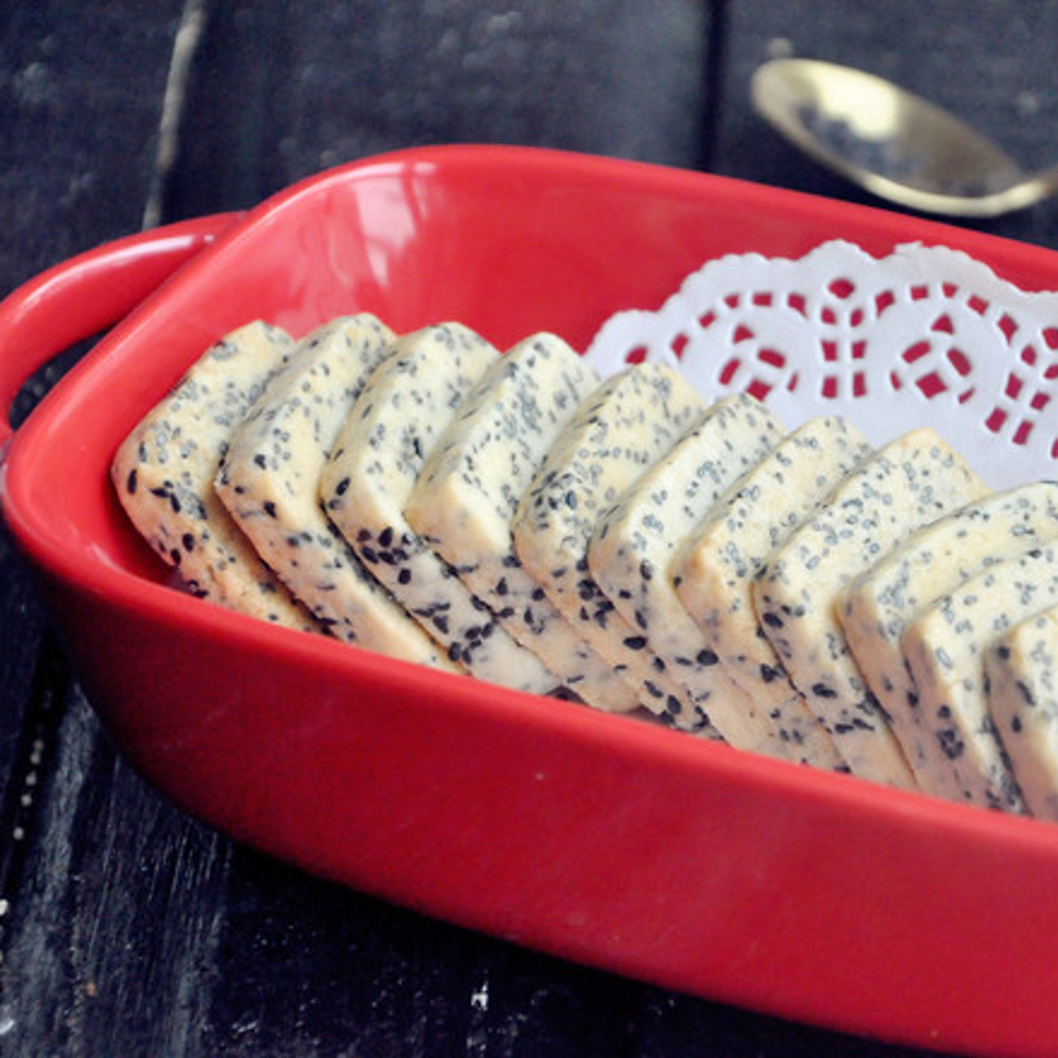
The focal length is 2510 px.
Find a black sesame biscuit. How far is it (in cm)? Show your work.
Location: (491, 498)
Endpoints: (491, 369), (583, 700)
Size in the image = √((583 - 491)² + (700 - 369)²) = 344 px
Physical size ≈ 4.5 cm
Depth = focal length · physical size / size in the image = 2510 · 4.5 / 344 = 32.8 cm
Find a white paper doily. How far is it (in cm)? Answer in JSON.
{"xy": [970, 388], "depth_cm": 37.1}
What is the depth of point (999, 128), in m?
0.460
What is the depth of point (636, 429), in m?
0.343
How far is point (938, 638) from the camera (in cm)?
30.8
